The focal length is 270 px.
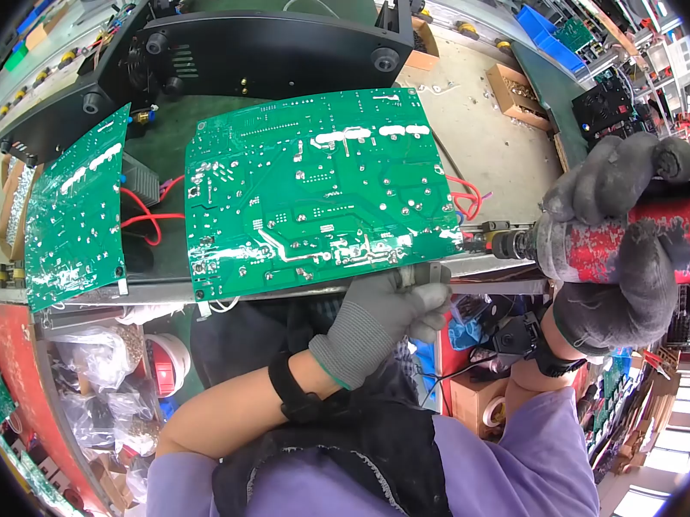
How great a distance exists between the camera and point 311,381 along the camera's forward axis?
19.5 centimetres

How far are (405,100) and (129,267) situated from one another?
0.34 meters

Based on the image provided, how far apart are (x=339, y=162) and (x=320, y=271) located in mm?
90

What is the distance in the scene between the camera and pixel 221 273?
193 millimetres

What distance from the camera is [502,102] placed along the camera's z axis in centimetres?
46.5

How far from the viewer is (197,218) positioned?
7.65 inches

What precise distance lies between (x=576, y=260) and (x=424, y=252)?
0.13 m

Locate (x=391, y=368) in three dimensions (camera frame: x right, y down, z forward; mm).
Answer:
(69, 162, 362)

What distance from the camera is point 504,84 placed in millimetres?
439

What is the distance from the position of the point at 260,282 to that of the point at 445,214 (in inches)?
6.27

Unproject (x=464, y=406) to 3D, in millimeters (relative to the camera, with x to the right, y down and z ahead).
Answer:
(404, 508, 730)

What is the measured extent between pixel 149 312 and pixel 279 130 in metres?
0.59

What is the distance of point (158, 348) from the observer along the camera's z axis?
0.74m

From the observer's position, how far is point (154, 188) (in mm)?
211

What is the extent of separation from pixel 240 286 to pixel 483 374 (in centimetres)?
76.3

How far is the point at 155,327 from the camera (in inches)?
34.84

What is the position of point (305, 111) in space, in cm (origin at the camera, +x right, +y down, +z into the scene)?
(-3.6, -13.2, 20.9)

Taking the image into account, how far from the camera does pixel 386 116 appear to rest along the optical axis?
8.41 inches
